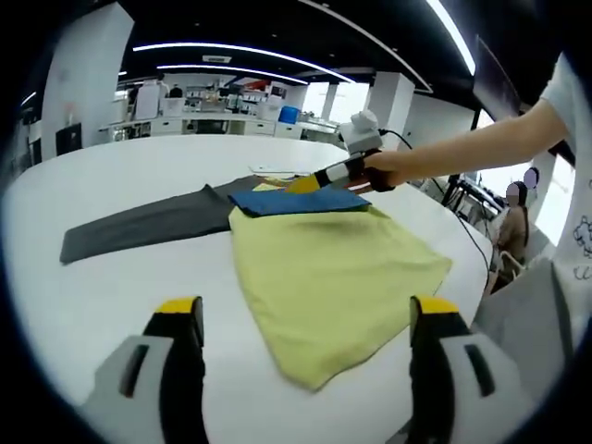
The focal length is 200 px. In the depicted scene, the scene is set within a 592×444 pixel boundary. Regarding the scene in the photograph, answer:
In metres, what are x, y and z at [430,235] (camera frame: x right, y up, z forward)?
(0.327, -0.048, 0.430)

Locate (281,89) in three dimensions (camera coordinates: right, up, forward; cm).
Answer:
(-64.7, 358.3, 460.5)

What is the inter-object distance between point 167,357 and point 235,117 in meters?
2.647

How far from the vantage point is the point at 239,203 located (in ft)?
1.120

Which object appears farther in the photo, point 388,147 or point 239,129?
point 388,147

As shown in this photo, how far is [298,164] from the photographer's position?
677 millimetres

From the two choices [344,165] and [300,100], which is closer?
[344,165]

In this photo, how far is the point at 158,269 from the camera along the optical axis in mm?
180

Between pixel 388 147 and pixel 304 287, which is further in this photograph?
pixel 388 147

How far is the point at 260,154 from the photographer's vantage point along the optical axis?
0.680 m

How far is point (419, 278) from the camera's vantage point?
273mm

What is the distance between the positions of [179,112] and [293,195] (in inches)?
90.55

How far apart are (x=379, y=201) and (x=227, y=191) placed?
41.6cm

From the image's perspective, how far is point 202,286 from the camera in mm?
185

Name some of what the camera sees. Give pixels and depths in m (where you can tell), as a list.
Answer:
- white table (120, 176)
- yellow shirt (333, 277): 0.245 m
- grey template (148, 227): 0.232 m
- blue sleeve (296, 201): 0.404 m

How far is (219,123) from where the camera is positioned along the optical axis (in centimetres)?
287.8

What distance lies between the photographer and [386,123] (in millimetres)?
3792

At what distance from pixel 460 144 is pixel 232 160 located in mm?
598
